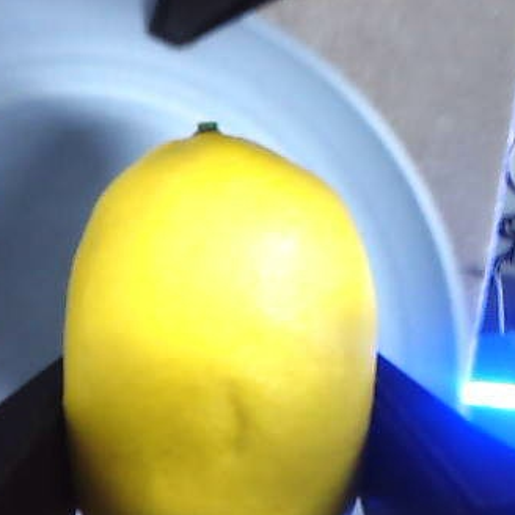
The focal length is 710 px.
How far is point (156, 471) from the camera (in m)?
0.103
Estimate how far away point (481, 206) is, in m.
0.311
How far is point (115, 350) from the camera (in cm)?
10.3
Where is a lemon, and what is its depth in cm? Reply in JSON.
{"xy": [222, 313], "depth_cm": 9.8}
